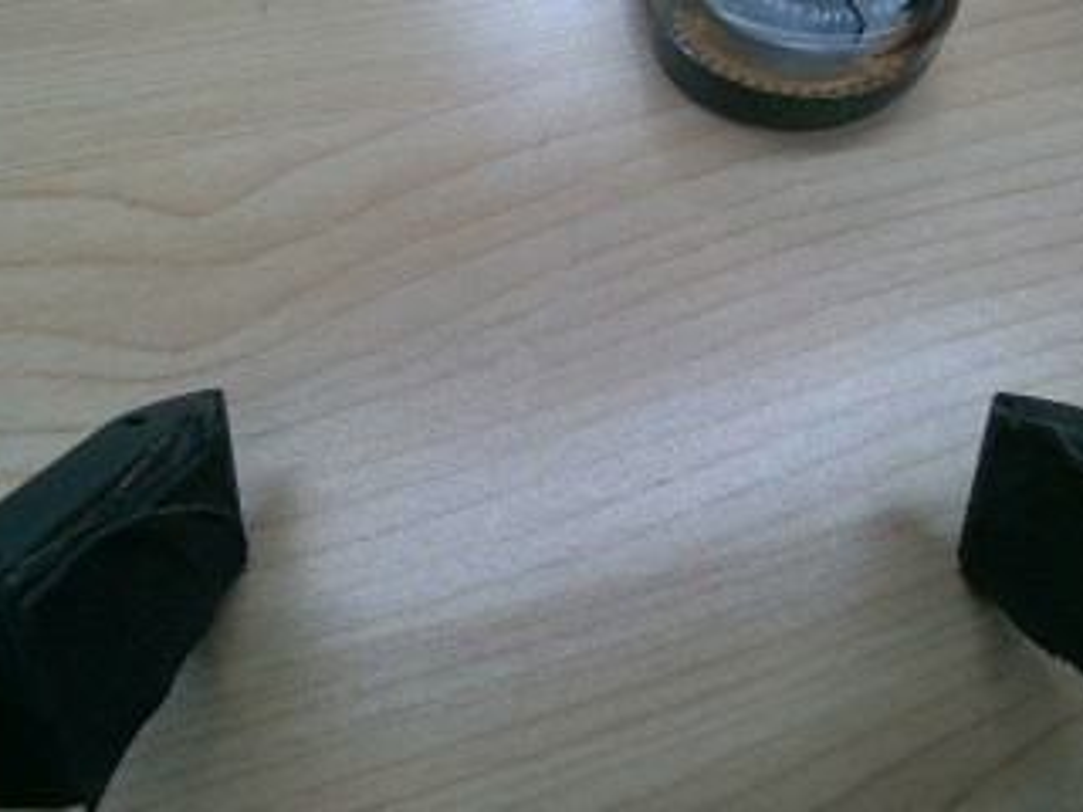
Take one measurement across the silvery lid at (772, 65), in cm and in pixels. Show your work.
Physical size: about 4.5 cm
Edge pixels: (661, 65), (929, 65)
Size in the image = 929 - 661 = 268 px
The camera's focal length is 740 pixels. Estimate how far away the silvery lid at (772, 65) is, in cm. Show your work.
Distance = focal length * physical size / size in the image = 740 * 4.5 / 268 = 12.4 cm
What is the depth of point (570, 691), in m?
0.09
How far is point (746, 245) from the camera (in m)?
0.12
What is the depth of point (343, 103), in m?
0.13
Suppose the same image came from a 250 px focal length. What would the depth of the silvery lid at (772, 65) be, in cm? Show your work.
Distance = focal length * physical size / size in the image = 250 * 4.5 / 268 = 4.2 cm
